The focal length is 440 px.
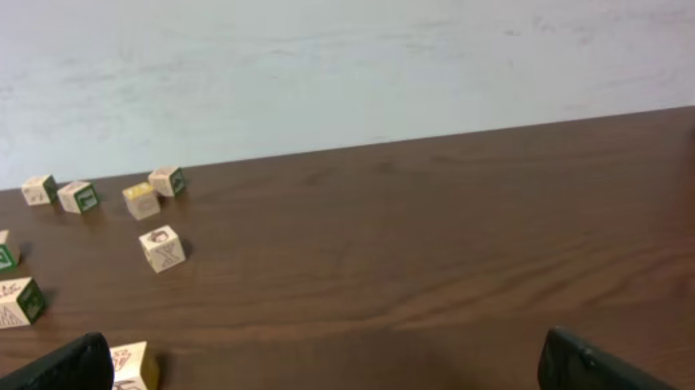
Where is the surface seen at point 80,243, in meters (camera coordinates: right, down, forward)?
(-0.293, 0.053, 0.454)

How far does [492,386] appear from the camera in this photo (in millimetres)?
274

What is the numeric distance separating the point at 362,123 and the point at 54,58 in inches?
15.76

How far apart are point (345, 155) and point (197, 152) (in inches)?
8.09

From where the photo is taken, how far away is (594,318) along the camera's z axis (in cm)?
31.7

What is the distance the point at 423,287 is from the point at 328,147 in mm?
307

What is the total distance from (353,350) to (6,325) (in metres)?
0.296

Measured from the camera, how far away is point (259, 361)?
301mm

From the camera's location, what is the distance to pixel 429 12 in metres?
0.548

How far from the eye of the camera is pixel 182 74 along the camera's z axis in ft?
1.765

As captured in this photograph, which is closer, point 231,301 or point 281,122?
point 231,301

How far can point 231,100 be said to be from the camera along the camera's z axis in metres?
0.563

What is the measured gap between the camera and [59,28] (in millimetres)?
499

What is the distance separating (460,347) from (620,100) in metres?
0.510

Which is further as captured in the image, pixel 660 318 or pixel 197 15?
pixel 197 15

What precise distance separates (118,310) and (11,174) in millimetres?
379

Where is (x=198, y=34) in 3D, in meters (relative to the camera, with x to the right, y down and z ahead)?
(-0.181, -0.195, 0.518)

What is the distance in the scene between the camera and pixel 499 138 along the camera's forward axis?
609 mm

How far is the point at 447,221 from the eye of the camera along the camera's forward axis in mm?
442

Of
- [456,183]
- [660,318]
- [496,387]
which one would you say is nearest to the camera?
[496,387]

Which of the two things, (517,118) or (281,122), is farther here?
(517,118)

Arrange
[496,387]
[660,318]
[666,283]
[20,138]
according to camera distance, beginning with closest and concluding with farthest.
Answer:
[496,387]
[660,318]
[666,283]
[20,138]

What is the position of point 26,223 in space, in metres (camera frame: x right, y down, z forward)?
(-0.395, 0.035, 0.502)
